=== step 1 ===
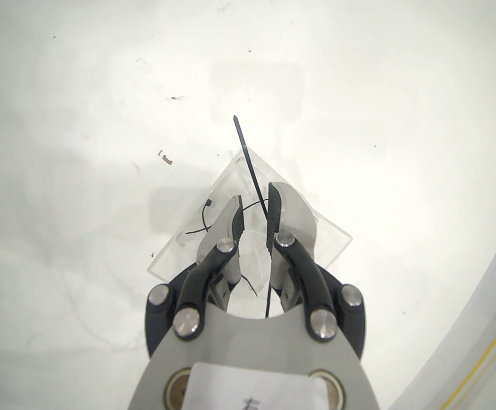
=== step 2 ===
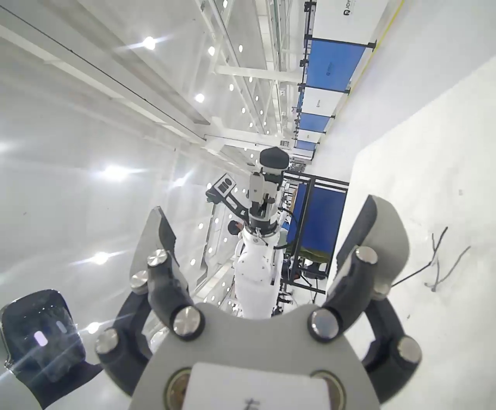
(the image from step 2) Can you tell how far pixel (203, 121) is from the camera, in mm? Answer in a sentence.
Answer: It's about 4984 millimetres away.
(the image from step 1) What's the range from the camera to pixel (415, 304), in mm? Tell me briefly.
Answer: 185 millimetres, roughly.
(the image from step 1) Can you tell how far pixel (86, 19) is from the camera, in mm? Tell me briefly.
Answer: Around 105 millimetres.
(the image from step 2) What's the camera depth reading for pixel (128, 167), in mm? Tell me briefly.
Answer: 3483 millimetres.
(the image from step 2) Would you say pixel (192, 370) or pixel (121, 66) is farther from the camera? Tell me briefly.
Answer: Probably pixel (121, 66).
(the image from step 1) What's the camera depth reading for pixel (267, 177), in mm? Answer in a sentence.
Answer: It's 142 millimetres away.
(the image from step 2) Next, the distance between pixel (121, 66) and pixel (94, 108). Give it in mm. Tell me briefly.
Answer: Roughly 861 millimetres in a straight line.
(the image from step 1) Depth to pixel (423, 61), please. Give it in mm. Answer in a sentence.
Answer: It's 148 millimetres away.
